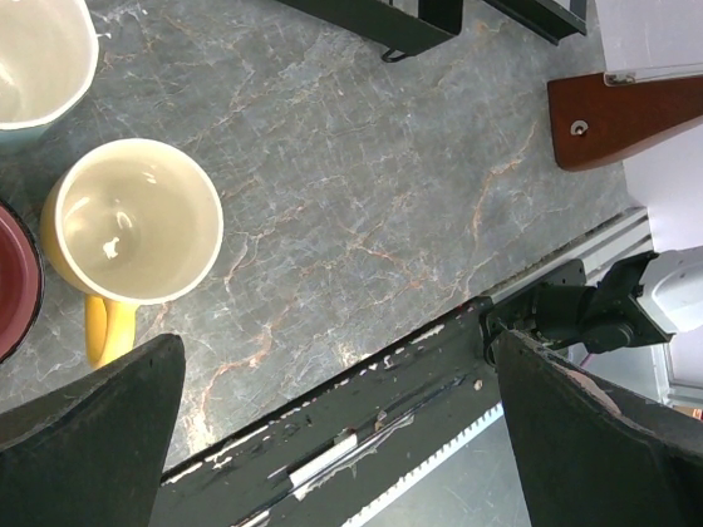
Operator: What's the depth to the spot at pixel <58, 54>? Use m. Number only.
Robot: 0.261
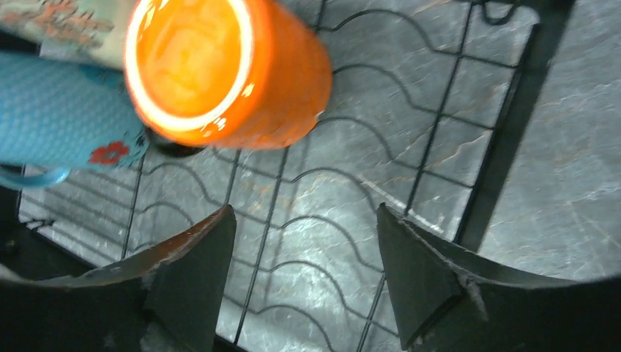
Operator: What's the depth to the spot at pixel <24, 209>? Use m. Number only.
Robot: 0.344
